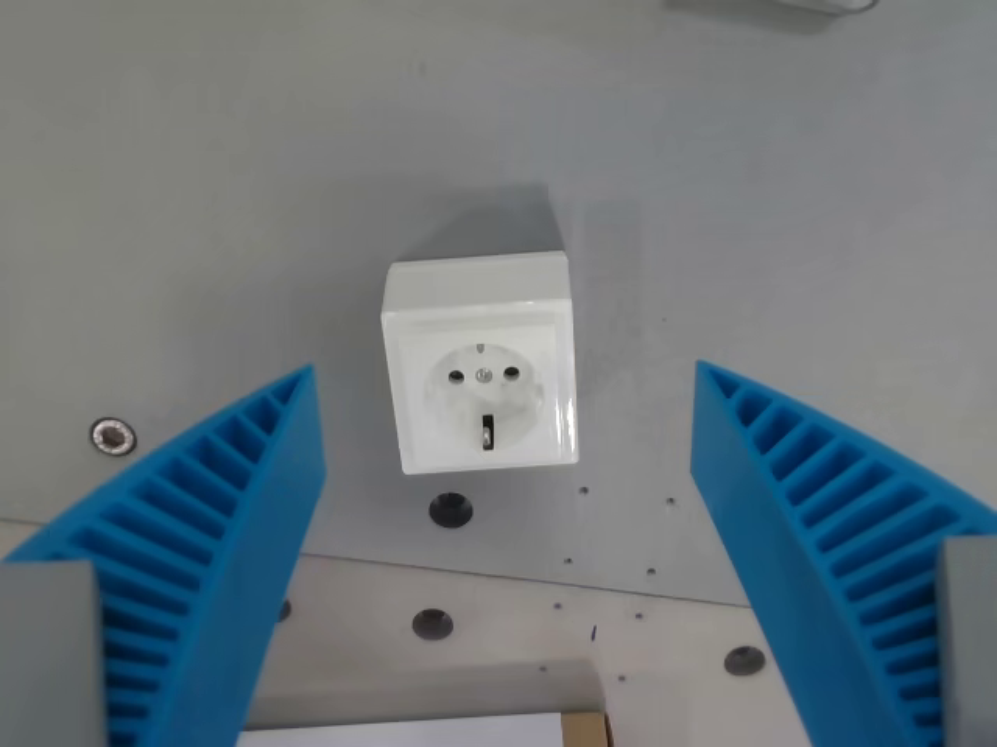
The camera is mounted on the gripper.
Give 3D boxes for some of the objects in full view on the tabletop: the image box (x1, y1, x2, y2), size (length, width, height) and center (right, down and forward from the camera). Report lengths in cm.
1. white power socket: [382, 252, 578, 475], [6.3, 6.0, 4.7], [-0.5, -0.6, 32.9] cm

